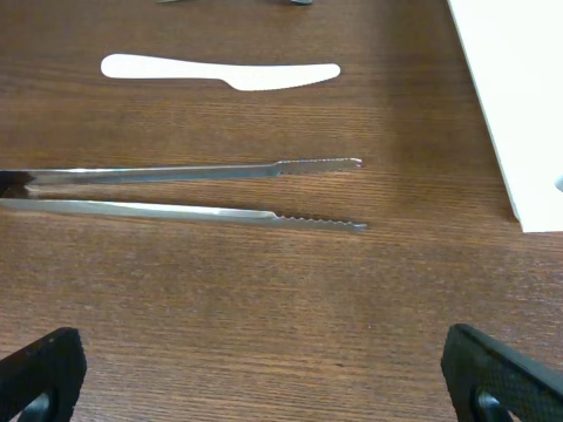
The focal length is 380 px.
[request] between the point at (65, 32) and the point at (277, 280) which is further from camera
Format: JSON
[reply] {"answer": "point at (65, 32)"}
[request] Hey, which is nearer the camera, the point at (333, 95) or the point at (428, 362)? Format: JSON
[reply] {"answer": "point at (428, 362)"}
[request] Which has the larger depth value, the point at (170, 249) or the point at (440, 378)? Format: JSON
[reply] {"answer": "point at (170, 249)"}
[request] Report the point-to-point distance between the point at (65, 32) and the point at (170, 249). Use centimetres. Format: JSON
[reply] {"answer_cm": 22.6}
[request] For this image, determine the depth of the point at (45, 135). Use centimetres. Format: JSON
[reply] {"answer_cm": 25.8}
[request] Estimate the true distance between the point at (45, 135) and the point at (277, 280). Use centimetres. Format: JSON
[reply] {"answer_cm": 19.4}
